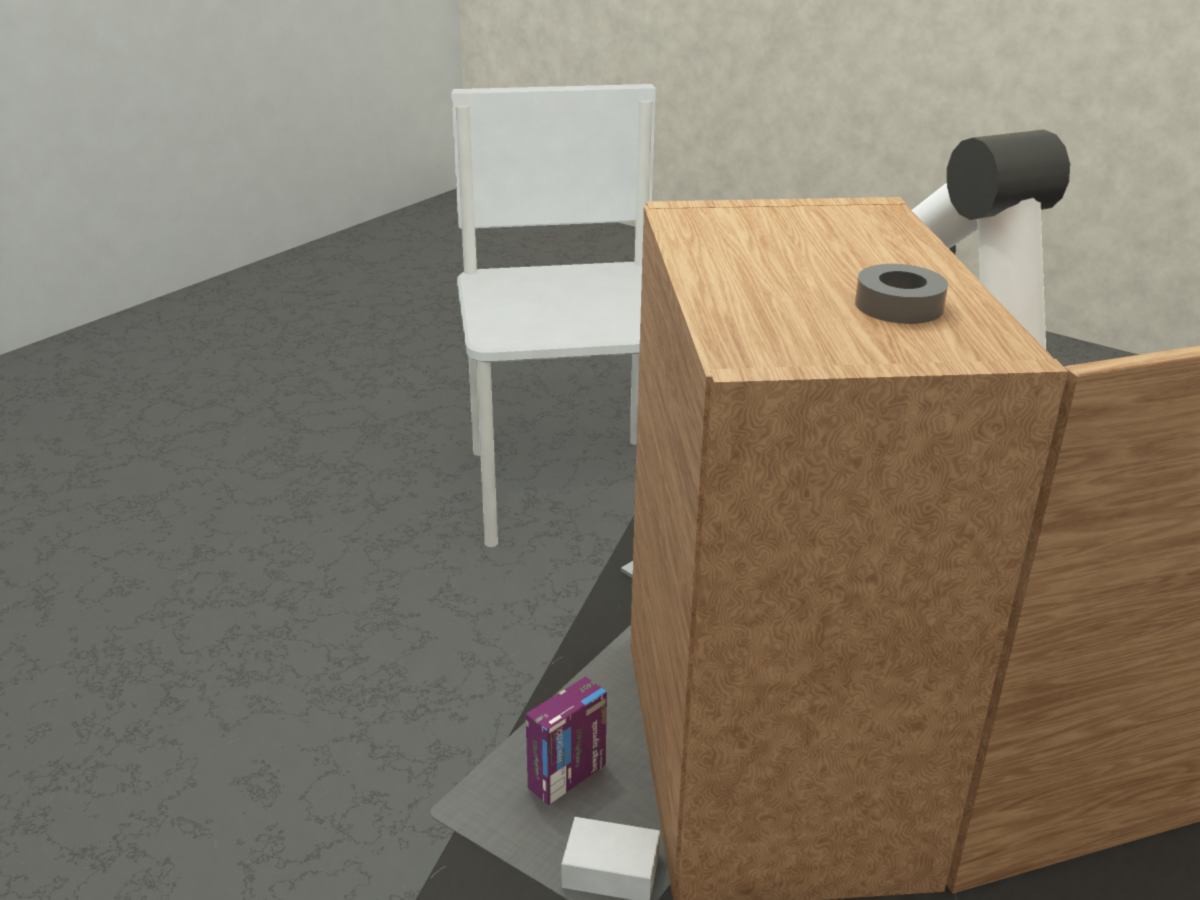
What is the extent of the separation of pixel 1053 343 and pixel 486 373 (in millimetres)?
1889

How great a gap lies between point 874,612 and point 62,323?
311.7 centimetres

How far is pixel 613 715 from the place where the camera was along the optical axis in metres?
1.126

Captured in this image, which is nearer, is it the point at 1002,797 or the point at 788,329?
the point at 788,329

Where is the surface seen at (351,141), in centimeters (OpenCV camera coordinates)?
(-85.6, -106.2, 402.4)

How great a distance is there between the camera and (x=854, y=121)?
138.73 inches

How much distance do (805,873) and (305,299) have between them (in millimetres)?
2967

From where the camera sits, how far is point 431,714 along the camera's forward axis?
79.71 inches

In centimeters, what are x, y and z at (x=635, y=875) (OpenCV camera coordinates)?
(2.8, 33.8, 92.8)

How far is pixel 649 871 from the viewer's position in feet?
3.055

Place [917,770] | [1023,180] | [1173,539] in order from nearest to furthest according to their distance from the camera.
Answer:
[1173,539] < [917,770] < [1023,180]

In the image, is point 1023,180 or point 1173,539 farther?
point 1023,180

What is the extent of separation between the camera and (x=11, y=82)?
302.2 cm

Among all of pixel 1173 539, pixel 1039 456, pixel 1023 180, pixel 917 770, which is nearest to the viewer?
pixel 1039 456

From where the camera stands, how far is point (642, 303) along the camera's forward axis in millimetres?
1009

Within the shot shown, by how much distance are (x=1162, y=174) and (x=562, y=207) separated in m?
1.670

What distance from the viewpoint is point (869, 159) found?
3545 mm

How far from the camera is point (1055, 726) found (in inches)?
34.66

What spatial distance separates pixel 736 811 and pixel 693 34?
3.266m

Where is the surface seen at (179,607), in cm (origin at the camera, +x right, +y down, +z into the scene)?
(-81.8, 30.6, 227.3)

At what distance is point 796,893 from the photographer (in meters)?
0.938

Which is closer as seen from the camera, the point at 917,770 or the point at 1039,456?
the point at 1039,456

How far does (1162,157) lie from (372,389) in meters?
2.158
